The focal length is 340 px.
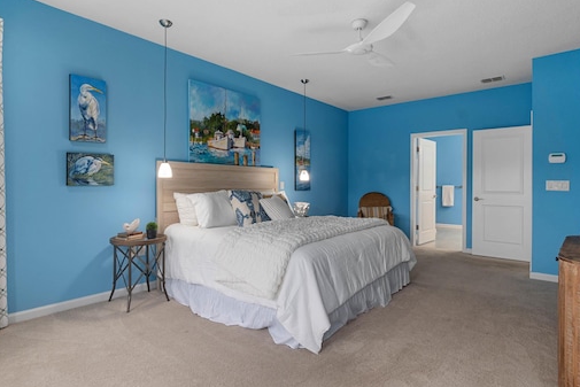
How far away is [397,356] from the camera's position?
223 centimetres

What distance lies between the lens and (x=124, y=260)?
3.34m

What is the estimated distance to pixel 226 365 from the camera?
2092mm

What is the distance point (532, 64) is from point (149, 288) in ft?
17.1

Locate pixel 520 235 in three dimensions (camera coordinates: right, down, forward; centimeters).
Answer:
(346, 64, 517)

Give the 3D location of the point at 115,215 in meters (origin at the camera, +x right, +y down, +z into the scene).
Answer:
(-1.75, 0.22, 3.33)

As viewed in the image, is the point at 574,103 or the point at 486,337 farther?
the point at 574,103

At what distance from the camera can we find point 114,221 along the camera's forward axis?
3323 mm

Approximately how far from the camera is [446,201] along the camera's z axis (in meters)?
8.64

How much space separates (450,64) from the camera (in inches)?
175

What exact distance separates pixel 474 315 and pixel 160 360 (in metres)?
2.59

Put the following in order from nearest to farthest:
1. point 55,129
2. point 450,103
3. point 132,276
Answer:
1. point 55,129
2. point 132,276
3. point 450,103

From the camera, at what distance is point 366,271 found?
294 cm

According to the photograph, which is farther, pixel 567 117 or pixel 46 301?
pixel 567 117

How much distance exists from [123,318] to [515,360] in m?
2.93

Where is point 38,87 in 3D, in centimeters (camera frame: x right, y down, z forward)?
(-213, -89, 283)

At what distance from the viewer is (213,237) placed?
305 centimetres

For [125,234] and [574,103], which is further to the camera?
[574,103]

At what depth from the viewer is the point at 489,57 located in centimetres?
421

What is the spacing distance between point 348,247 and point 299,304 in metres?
0.74

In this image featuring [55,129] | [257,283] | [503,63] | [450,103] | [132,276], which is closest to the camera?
[257,283]

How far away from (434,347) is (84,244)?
121 inches

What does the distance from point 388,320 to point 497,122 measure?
13.8 ft
